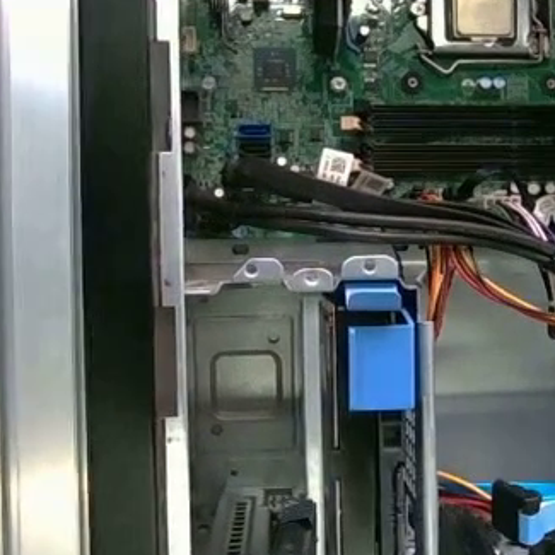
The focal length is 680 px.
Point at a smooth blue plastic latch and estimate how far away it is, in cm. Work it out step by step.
Position in the image: (379, 344)
Edge pixels: (378, 283), (384, 411)
Size in the image = sqrt((384 - 378)**2 + (411 - 283)**2) = 128 px
True size ~ 3.9 cm
Distance from the camera = focal length * true size / size in the image = 680 * 3.9 / 128 = 20.7 cm
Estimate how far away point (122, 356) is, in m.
0.185
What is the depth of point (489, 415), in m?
0.371
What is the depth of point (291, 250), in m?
0.348
